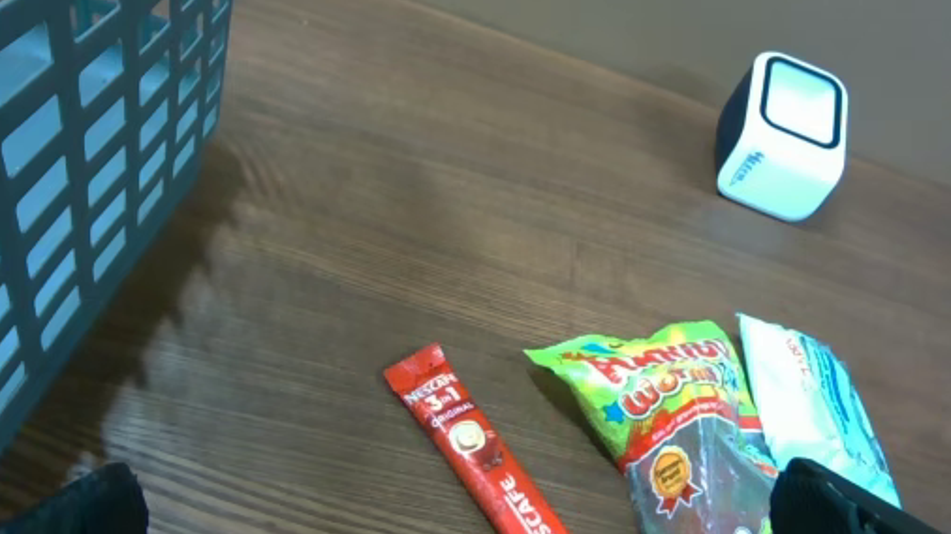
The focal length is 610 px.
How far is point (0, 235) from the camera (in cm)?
16.9
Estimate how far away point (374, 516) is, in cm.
27.2
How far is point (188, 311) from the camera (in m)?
0.314
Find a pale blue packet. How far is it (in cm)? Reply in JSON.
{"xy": [818, 427], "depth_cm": 32.6}
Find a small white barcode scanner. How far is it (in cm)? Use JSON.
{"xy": [784, 119], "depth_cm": 49.6}
